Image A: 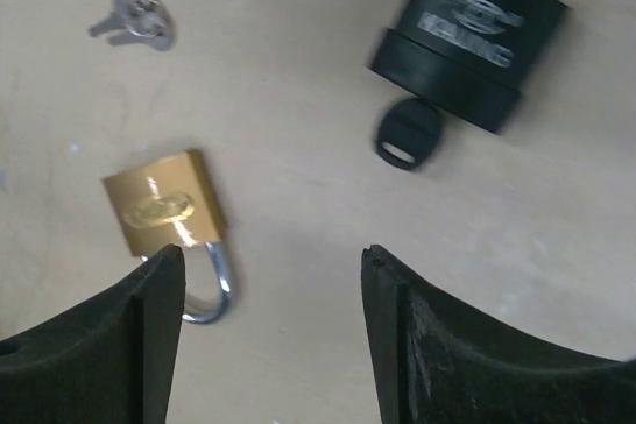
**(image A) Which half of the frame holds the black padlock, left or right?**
Right.

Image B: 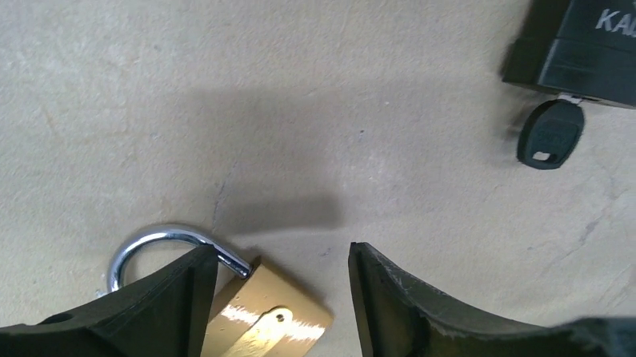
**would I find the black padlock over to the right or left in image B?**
Right.

